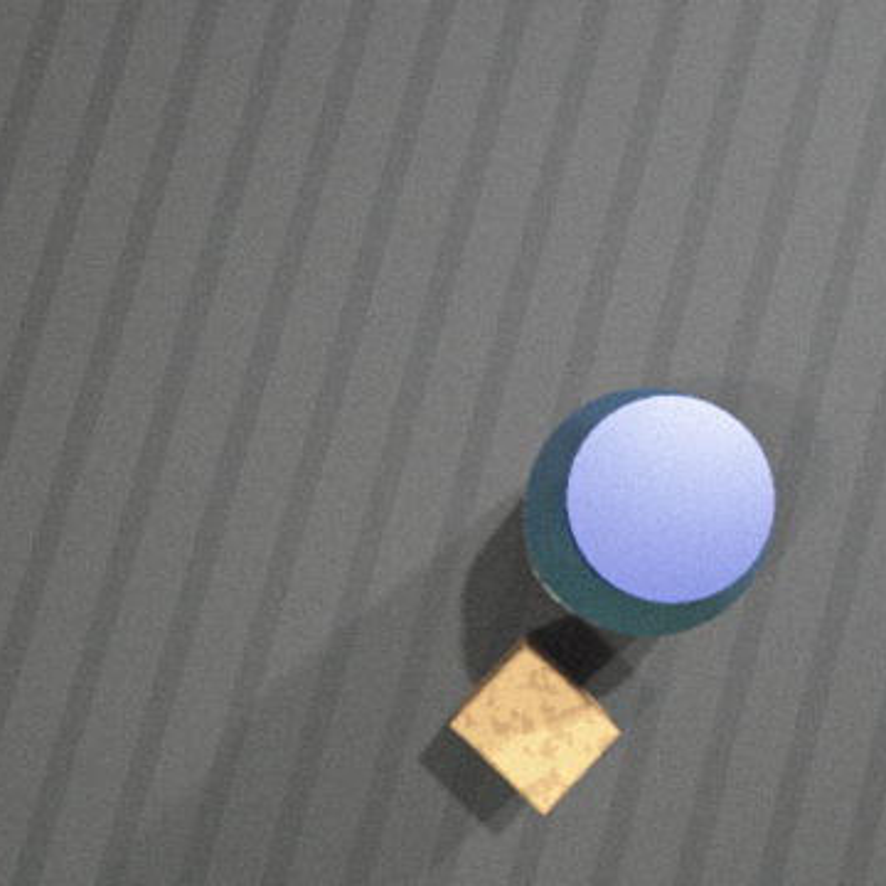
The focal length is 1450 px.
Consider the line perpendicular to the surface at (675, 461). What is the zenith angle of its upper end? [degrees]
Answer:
Approximately 0 degrees
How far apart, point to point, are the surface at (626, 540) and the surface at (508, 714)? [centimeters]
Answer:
Approximately 6.9 centimetres
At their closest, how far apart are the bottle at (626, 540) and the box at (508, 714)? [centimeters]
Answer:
Approximately 1.0 centimetres
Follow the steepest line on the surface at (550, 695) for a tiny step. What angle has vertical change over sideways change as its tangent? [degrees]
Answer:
Approximately 1 degree
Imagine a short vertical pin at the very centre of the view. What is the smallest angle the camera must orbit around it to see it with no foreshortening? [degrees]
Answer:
Approximately 84 degrees
